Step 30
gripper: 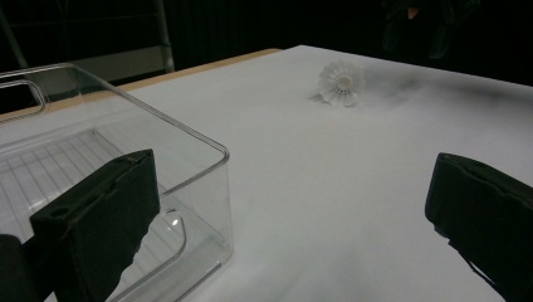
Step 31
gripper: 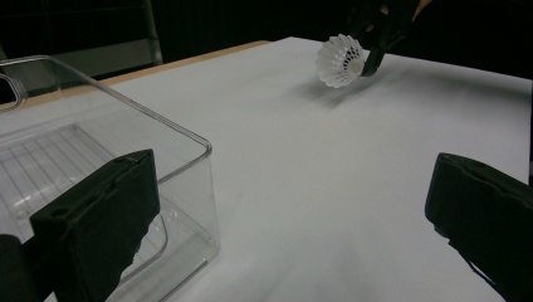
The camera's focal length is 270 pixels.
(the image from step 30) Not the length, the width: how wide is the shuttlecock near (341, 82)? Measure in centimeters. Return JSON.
{"answer_cm": 6.4}
